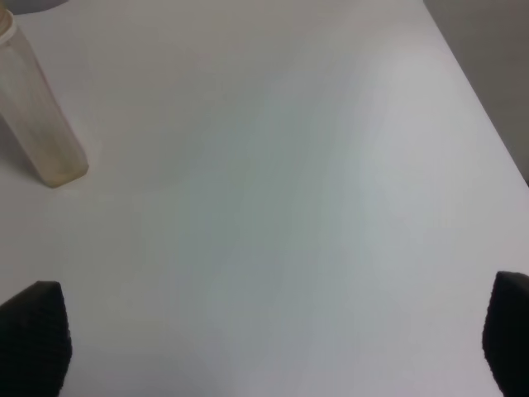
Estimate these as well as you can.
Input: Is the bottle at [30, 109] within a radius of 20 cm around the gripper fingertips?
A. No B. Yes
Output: A
